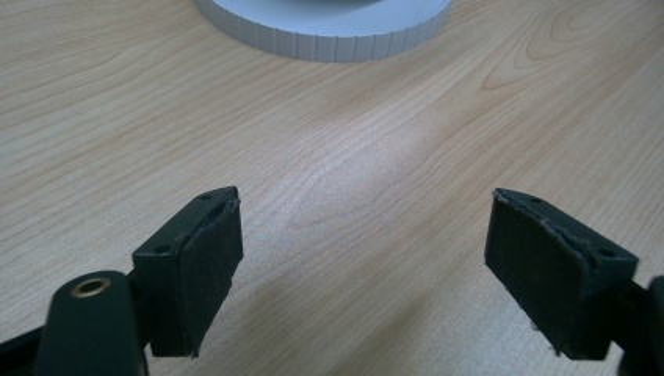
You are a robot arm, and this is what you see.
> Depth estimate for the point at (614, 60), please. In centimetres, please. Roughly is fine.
Around 21 centimeters.
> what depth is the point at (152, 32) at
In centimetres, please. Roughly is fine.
Around 18 centimeters.
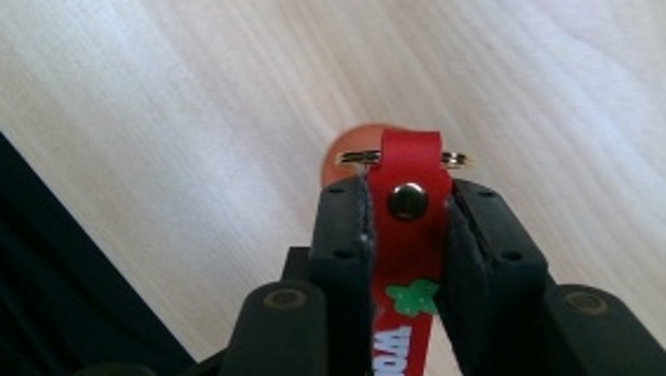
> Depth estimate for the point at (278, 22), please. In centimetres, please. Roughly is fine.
Around 24 centimeters.
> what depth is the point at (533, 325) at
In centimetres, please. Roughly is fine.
Around 7 centimeters.
